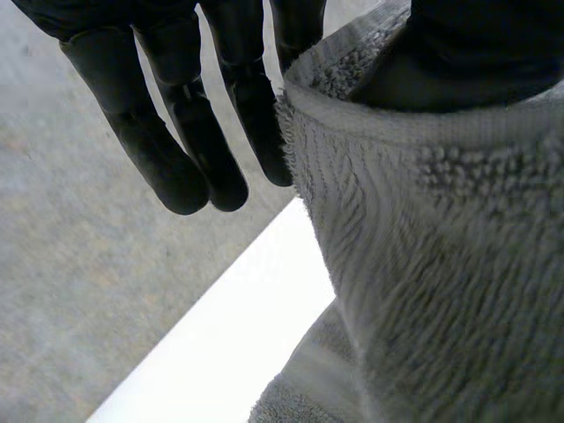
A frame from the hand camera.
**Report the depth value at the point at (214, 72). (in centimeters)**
Approximately 66.8 centimetres.

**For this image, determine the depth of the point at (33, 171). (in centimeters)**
Somewhere near 54.2 centimetres.

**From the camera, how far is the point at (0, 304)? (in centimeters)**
I'd say 52.3 centimetres.

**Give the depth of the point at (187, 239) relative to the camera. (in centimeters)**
Roughly 64.1 centimetres.

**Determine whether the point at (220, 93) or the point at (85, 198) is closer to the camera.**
Pretty sure it's the point at (85, 198).

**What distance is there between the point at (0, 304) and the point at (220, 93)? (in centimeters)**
Around 50.7 centimetres.

